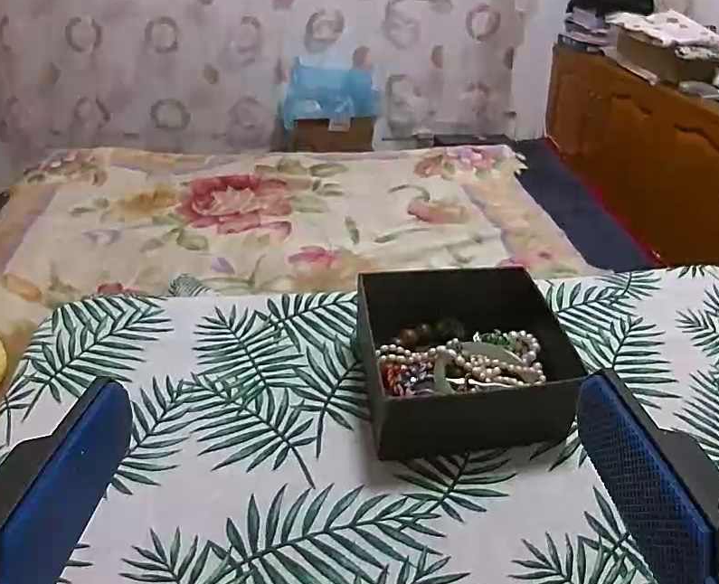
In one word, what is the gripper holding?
Nothing
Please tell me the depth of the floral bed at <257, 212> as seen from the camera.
47.5 inches
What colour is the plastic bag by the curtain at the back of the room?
Light blue
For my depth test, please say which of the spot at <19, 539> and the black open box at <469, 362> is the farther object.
the black open box at <469, 362>
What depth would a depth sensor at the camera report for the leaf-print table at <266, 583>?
10.2 inches
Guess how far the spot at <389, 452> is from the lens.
12.8 inches
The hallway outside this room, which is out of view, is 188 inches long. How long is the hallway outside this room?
The hallway is 188 inches long.
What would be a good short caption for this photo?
Box of beaded jewellery in a bedroom
